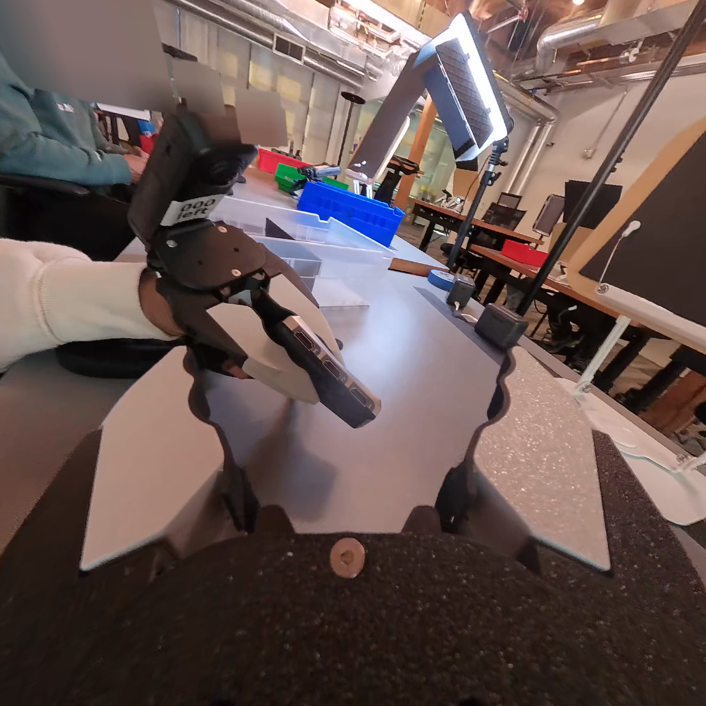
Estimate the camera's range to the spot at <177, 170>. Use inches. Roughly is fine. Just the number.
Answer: 6
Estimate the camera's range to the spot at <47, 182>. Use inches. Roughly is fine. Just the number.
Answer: 29
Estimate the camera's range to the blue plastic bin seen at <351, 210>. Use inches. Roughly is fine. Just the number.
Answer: 33
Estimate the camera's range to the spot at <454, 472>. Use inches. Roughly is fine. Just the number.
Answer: 10
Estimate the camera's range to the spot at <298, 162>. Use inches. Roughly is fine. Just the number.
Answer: 72
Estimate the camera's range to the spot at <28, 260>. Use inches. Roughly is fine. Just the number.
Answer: 9
